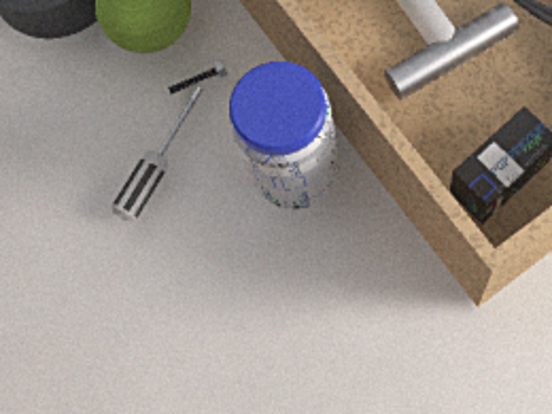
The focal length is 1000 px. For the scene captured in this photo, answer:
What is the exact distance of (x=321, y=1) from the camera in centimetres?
80.4

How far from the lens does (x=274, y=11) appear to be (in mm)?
710

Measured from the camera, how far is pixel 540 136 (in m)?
0.696

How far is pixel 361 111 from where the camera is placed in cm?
65.7
